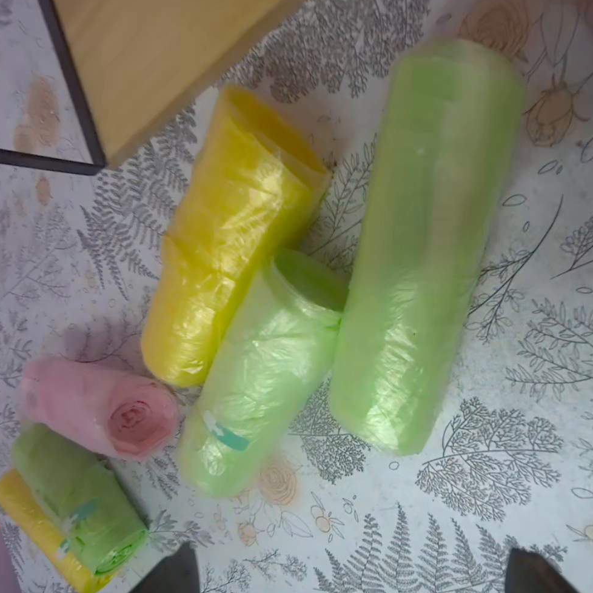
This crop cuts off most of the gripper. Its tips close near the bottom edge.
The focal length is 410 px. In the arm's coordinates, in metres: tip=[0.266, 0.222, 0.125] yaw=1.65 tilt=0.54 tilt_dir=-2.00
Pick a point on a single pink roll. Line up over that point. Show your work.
Single pink roll: pixel (101, 418)
Going straight down, the gripper lands at: (466, 410)
Error right in the picture: about -0.216 m
Error up in the picture: about -0.025 m
Picture right, in the arm's axes = (cos(yaw), sin(yaw)) = (cos(1.65), sin(1.65)) = (-0.079, 0.997)
Picture up, in the arm's axes = (-sin(yaw), cos(yaw)) = (-0.997, -0.079)
Move = error right * picture right + error up * picture up = -0.216 * (-0.079, 0.997) + (-0.025) * (-0.997, -0.079) = (0.042, -0.213) m
Target = tip + move = (0.266, 0.222) + (0.042, -0.213) = (0.308, 0.009) m
Length of the move = sqrt(0.042^2 + (-0.213)^2) = 0.217 m
Lined up before the move (within 0.02 m)? 0.217 >= 0.02, so no
